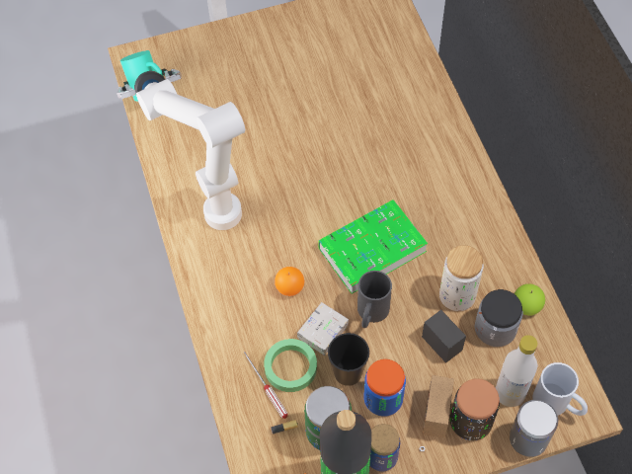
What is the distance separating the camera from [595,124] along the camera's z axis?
2093 mm

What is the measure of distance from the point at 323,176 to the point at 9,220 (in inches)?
49.19

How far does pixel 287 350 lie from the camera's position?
210.9 centimetres

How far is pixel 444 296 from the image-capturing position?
2.120 m

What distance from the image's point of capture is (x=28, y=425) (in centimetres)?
282.7

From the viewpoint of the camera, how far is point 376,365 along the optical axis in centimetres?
196.9

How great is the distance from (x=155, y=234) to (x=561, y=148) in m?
1.311

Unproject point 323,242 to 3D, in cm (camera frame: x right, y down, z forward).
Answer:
(1.5, 1.1, 219.5)

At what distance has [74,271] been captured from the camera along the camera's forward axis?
3.061 meters

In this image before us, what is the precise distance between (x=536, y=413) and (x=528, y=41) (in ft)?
2.760

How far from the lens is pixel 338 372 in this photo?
2.008 m

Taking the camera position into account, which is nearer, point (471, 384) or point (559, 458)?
point (471, 384)

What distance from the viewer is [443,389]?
198.3 centimetres

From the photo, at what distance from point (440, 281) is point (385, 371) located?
29.9 cm

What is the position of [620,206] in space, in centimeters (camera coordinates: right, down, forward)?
(60.1, -5.9, 208.8)

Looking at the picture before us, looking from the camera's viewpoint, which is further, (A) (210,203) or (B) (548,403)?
(A) (210,203)

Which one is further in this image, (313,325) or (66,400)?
(66,400)
